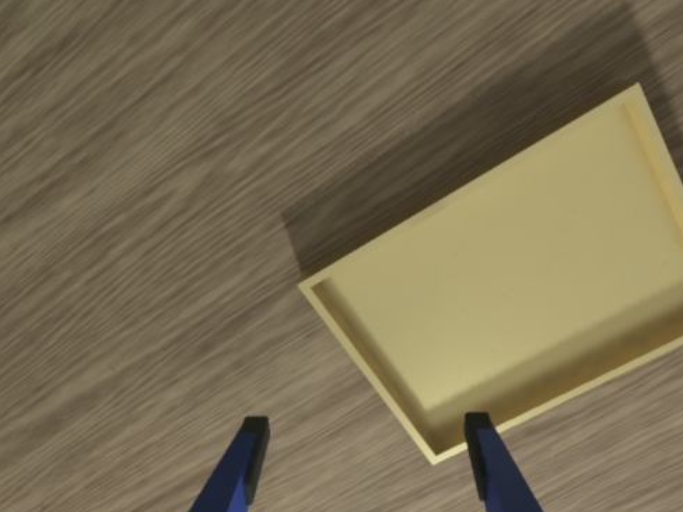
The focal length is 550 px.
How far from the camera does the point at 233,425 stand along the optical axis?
29.3 cm

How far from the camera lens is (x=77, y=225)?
0.257 metres

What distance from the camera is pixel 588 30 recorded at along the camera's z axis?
0.212 metres

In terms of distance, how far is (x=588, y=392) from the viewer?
0.895 ft

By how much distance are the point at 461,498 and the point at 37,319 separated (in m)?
0.240

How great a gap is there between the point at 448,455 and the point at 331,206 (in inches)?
5.51

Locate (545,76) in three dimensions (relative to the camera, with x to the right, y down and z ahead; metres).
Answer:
(0.083, -0.073, 0.219)

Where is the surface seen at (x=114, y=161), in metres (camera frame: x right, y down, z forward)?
(-0.097, -0.041, 0.244)

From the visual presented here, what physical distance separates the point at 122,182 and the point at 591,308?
0.725 feet

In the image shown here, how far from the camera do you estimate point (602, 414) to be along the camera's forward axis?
0.277 m

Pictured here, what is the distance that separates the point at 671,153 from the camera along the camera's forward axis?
0.743ft

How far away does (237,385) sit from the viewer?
0.284 metres

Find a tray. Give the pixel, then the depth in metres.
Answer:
[526,277], 0.249 metres

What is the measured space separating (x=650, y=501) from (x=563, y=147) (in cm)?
21.3

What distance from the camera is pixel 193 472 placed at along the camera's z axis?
12.06 inches
